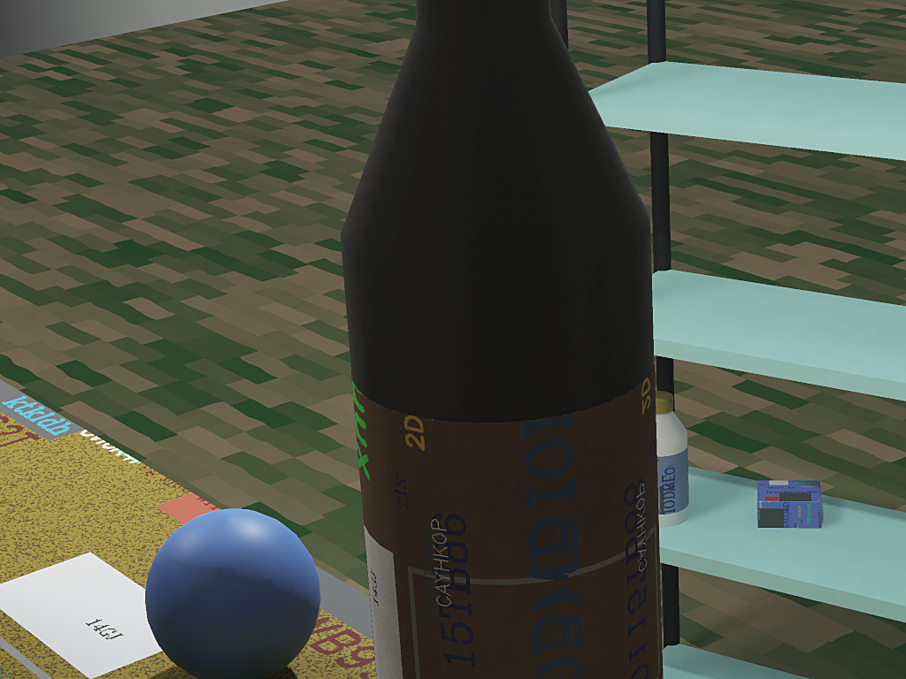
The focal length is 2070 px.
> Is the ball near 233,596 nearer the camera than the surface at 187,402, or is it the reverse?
the ball near 233,596
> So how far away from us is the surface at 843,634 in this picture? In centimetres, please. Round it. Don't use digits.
two hundred forty centimetres
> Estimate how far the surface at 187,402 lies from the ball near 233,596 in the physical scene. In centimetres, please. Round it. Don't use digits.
two hundred fifty-seven centimetres
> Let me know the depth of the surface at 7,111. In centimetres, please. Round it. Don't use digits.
five hundred four centimetres
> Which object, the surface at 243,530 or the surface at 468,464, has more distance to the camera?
the surface at 243,530
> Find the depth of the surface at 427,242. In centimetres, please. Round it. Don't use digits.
forty-seven centimetres
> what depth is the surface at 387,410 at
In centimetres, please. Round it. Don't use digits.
fifty centimetres
